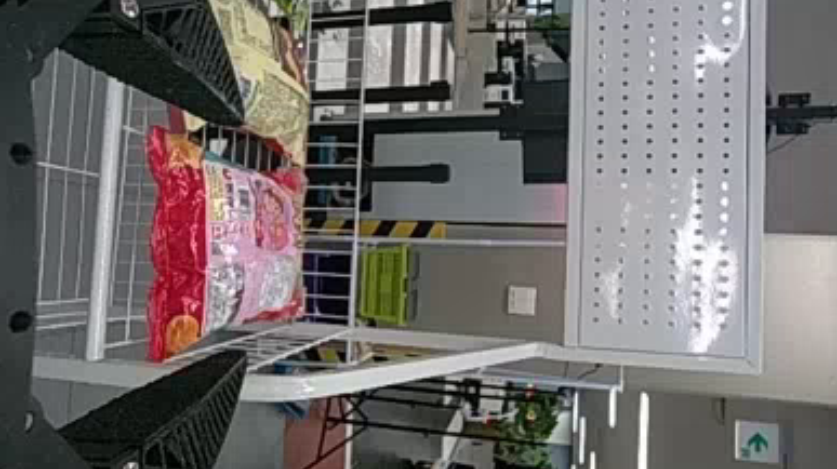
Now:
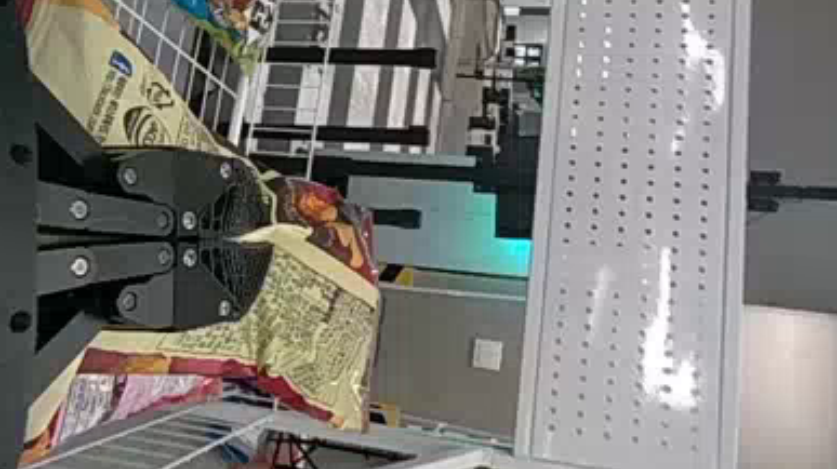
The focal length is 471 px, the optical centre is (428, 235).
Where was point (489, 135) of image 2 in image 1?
[506, 90]
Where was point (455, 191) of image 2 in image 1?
[481, 141]
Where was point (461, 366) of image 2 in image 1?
[497, 313]
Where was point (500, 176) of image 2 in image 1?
[525, 121]
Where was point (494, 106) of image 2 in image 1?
[509, 60]
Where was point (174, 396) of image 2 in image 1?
[272, 311]
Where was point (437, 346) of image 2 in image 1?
[473, 296]
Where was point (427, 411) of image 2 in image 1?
hidden
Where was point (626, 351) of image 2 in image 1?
[659, 248]
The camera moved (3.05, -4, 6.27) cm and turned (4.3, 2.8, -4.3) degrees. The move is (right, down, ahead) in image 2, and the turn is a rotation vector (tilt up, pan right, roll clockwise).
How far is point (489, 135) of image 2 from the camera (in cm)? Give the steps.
Same point in image 1: (506, 90)
Lens distortion: small
Corrected for the turn = (506, 90) rotated by (-4.3, -2.8, 4.3) degrees = (490, 134)
Parallax in x = 490 − 489 = 1 px, too small to triangulate
Depth ≈ 902.4 cm
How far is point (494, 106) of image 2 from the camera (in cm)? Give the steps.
Same point in image 1: (509, 60)
Lens distortion: small
Corrected for the turn = (509, 60) rotated by (-4.3, -2.8, 4.3) degrees = (495, 106)
Parallax in x = 495 − 494 = 1 px, too small to triangulate
Depth ≈ 897.3 cm
